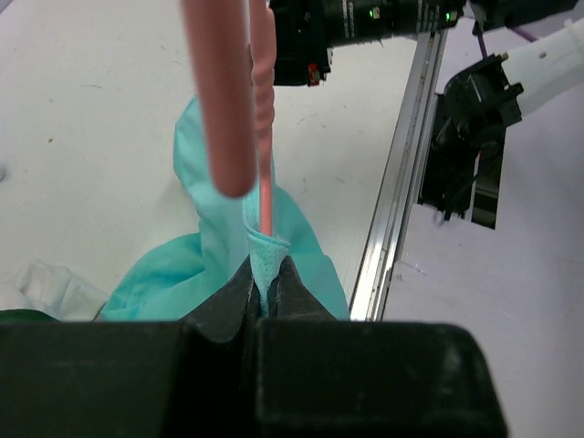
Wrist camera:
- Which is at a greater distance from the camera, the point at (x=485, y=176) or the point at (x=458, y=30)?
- The point at (x=458, y=30)
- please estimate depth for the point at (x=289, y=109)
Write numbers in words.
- Five hundred sixty-two millimetres
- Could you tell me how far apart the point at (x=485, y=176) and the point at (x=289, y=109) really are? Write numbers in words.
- Three hundred sixteen millimetres
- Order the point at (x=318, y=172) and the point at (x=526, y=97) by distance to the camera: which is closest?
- The point at (x=526, y=97)
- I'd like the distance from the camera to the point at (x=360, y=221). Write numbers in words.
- Four hundred ninety-seven millimetres
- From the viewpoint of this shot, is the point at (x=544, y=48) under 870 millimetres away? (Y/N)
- Y
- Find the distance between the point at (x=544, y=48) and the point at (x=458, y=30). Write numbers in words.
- Three hundred eight millimetres
